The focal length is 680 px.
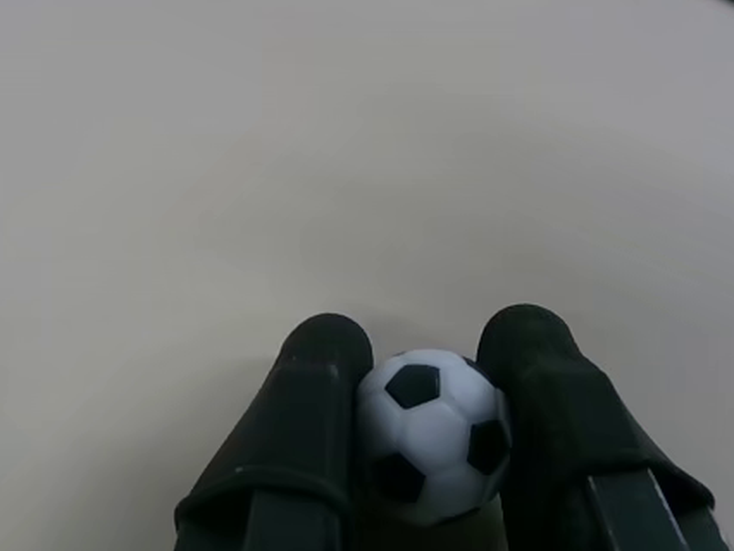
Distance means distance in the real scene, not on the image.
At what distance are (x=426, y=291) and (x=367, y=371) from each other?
3.1 cm

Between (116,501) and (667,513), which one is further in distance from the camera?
(116,501)

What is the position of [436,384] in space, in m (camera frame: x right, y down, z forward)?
(0.008, 0.013, 0.078)

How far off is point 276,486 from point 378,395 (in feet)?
0.073

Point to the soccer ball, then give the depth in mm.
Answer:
(433, 434), 75 mm

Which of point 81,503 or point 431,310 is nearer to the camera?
point 81,503

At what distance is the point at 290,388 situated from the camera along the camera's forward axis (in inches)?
2.84

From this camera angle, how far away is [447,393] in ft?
0.254

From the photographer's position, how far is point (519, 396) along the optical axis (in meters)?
0.076

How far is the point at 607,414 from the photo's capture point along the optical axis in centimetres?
6.8

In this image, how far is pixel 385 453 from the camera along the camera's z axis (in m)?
0.076

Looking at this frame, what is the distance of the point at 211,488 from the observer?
60 mm

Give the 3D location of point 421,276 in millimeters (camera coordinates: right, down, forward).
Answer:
(9, 0, 119)

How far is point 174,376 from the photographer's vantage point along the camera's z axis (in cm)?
10.0

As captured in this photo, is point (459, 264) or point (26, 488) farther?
point (459, 264)

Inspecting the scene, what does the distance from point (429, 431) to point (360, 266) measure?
49 mm

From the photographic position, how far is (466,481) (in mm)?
74
